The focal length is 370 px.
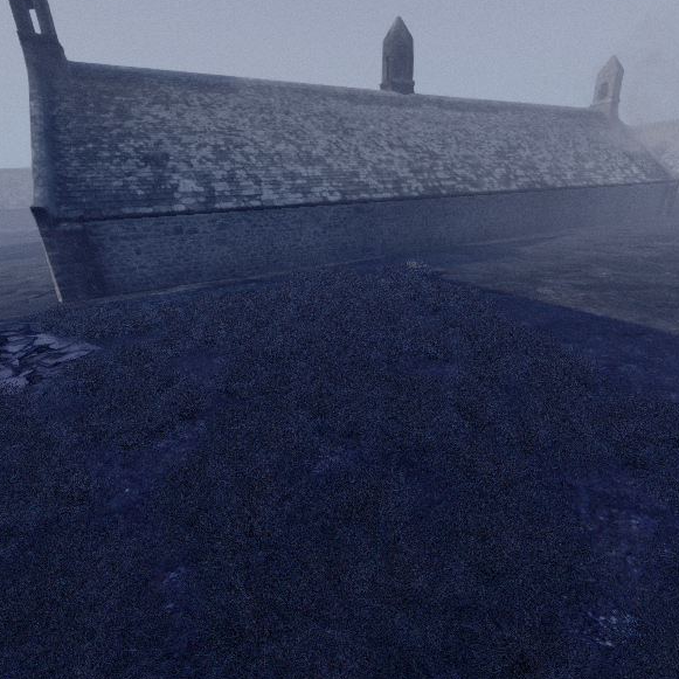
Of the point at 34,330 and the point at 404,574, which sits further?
the point at 34,330

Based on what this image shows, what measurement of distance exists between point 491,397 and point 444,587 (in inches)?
126

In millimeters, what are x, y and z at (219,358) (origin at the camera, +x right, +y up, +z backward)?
(-2658, -407, -8350)

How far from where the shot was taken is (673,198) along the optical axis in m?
31.3

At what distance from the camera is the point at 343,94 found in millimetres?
22387

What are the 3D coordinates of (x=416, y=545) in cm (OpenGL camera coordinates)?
(68, -179, -326)

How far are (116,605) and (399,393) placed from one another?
3811 mm

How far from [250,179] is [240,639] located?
664 inches

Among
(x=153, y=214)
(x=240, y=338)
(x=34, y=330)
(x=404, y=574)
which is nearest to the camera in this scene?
(x=404, y=574)

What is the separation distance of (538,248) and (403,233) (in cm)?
719

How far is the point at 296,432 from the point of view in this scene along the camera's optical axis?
514 centimetres

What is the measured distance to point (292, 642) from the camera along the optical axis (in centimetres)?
274

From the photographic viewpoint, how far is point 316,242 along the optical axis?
17.8 m

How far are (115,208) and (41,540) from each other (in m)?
13.3

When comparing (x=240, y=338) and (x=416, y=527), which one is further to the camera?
(x=240, y=338)

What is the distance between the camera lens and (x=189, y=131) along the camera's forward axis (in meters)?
16.8

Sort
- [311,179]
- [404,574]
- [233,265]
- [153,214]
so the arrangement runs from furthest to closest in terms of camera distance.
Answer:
[311,179] → [233,265] → [153,214] → [404,574]

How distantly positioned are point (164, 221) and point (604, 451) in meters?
15.5

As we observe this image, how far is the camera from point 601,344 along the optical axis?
7.97m

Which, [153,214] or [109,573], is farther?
[153,214]

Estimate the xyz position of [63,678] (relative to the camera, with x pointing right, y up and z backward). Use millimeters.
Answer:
(-1893, -2329, -2627)

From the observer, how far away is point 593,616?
304cm

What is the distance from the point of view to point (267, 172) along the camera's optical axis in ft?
56.0
